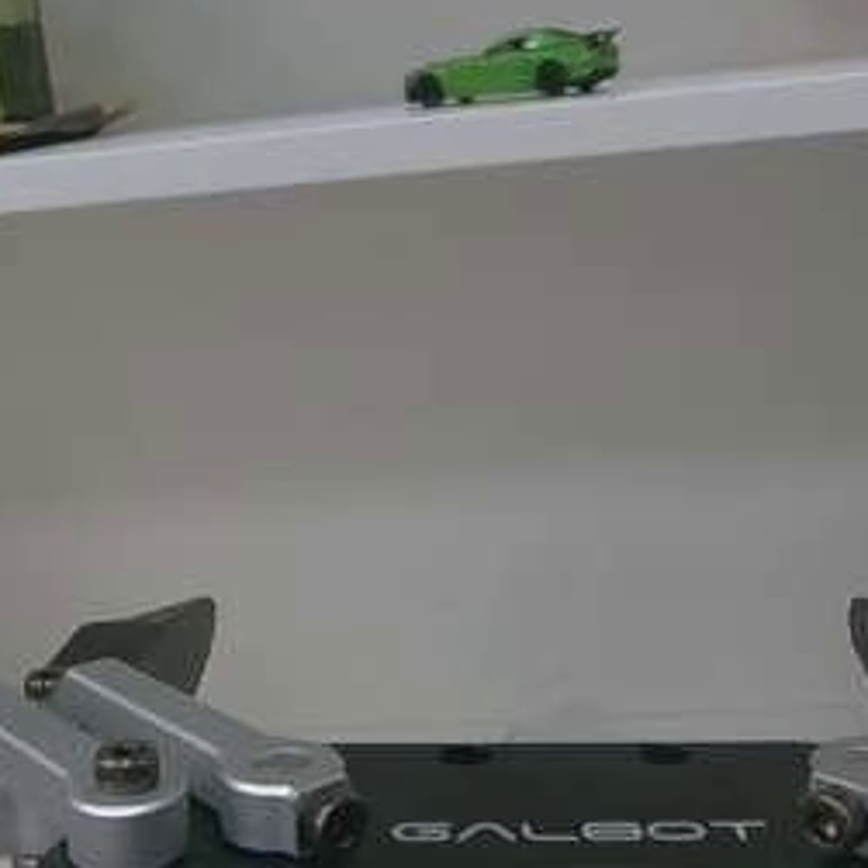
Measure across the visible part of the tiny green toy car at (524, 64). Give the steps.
Real span: about 7.7 cm
Opposite edges: (410, 77), (617, 54)
Apparent span = sqrt((617 - 410)^2 + (77 - 54)^2) = 208 px
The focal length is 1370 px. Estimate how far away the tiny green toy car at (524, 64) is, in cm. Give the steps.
Depth = focal length * real span / apparent span = 1370 * 7.7 / 208 = 50.7 cm
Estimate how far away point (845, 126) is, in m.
0.436
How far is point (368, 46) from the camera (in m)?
0.687
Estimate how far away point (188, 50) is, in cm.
69.7
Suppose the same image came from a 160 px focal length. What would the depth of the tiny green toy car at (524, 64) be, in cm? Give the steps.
Depth = focal length * real span / apparent span = 160 * 7.7 / 208 = 5.9 cm
